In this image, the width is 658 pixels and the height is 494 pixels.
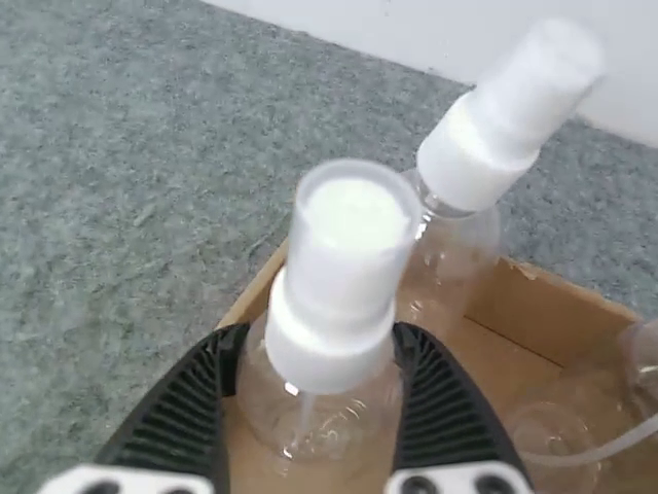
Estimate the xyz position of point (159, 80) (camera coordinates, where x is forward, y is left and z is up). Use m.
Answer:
(0.363, 0.139, 0.130)

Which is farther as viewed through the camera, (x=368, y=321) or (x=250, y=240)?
(x=250, y=240)

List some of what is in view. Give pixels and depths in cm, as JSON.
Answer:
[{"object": "capped bottle", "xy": [309, 422], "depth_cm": 12.7}]

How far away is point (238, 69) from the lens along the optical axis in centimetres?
38.1

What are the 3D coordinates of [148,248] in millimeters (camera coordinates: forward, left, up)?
(280, 114, 0)

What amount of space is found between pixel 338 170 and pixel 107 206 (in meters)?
0.241

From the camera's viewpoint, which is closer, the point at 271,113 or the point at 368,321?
the point at 368,321

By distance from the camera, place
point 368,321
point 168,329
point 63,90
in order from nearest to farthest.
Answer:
point 368,321 < point 168,329 < point 63,90

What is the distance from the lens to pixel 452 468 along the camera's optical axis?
7.9 cm

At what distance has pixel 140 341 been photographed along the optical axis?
0.809 feet

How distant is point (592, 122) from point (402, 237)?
382 mm

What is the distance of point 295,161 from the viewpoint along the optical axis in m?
0.337

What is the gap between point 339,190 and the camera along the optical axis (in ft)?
0.324

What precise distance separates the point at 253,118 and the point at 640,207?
0.299 meters

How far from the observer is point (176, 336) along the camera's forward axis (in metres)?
0.250

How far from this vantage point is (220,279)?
27.5 cm

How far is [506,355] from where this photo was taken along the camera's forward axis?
0.268 meters

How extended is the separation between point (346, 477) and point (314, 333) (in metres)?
0.144
